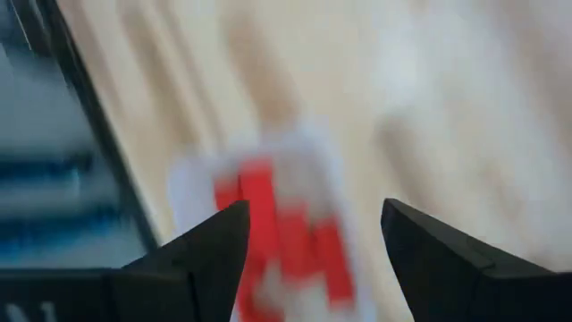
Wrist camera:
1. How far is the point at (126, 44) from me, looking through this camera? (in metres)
~0.276 metres.
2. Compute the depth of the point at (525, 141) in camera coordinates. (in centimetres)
~23.7 centimetres.
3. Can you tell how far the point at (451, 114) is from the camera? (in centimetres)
~24.3 centimetres.
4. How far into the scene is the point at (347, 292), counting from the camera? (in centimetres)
~26.7 centimetres.
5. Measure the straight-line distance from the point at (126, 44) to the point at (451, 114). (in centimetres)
~30.2 centimetres.
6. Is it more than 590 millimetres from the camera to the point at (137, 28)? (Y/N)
N.
